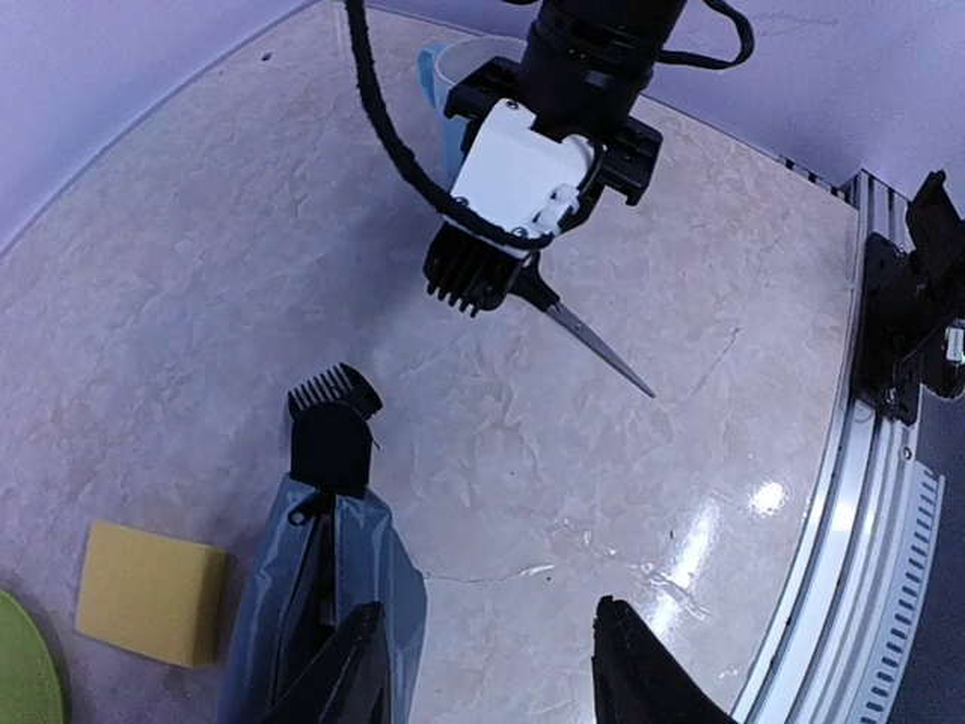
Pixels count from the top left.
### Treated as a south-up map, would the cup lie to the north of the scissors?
No

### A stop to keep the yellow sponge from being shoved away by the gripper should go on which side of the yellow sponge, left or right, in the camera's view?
Left

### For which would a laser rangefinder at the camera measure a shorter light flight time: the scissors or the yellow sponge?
The yellow sponge

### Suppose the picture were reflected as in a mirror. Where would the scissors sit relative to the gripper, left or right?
Left

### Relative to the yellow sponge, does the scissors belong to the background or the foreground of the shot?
The background

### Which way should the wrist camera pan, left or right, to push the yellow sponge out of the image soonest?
Right

